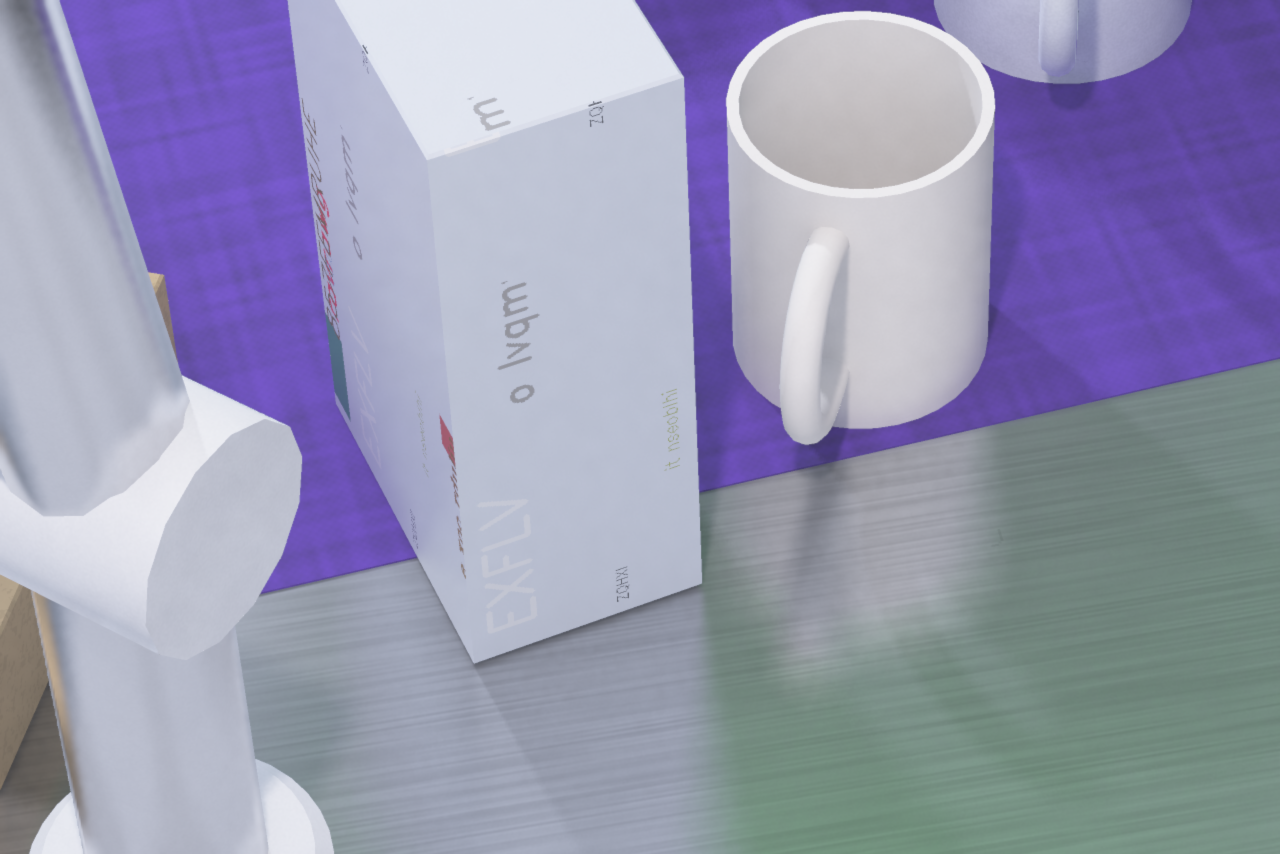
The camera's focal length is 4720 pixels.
Actual length of the mug at x=860, y=261, please.
0.106 meters
Width across the mug at x=860, y=261, please.
0.065 meters
The box at x=510, y=296 is how far from the camera?
1.071 meters
